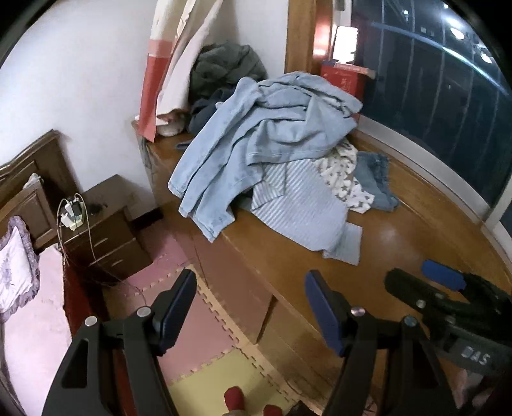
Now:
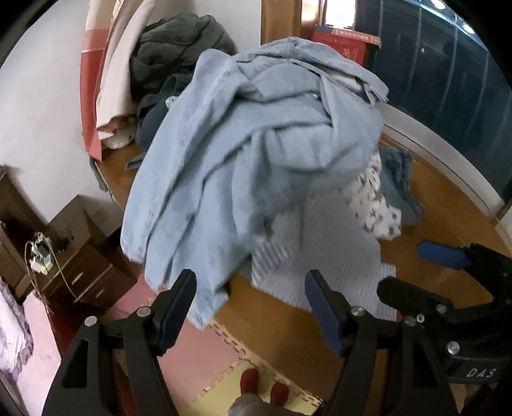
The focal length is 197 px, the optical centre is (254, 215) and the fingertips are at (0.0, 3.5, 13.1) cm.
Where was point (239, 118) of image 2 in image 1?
[255, 114]
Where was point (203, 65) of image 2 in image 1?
[240, 86]
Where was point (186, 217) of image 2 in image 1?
[219, 165]
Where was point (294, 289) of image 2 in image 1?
[279, 220]
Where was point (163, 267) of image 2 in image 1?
[195, 198]
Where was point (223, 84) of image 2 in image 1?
[249, 97]
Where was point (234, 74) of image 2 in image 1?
[255, 92]
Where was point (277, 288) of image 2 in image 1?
[268, 217]
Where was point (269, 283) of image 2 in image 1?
[263, 212]
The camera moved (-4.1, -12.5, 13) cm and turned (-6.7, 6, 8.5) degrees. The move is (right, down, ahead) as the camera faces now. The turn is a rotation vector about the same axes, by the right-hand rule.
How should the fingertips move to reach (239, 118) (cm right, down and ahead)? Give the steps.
Match in image 1: (255, 114)
Lens distortion: too large to triangulate
Estimated depth ≈ 18.6 cm
Right of the camera ≈ -1.5 cm
Down from the camera ≈ -10.0 cm
From the fingertips = (right, down, depth) - fingertips = (-1.5, -10.0, 18.6) - (0.0, 3.5, 13.1) = (-1.5, -13.5, 5.5) cm
Between the fingers? no
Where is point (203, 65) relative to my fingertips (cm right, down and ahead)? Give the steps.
Match in image 1: (240, 86)
Lens distortion: too large to triangulate
Estimated depth ≈ 17.8 cm
Right of the camera ≈ -6.1 cm
Down from the camera ≈ -17.9 cm
From the fingertips = (right, down, depth) - fingertips = (-6.1, -17.9, 17.8) - (0.0, 3.5, 13.1) = (-6.1, -21.4, 4.7) cm
Between the fingers? no
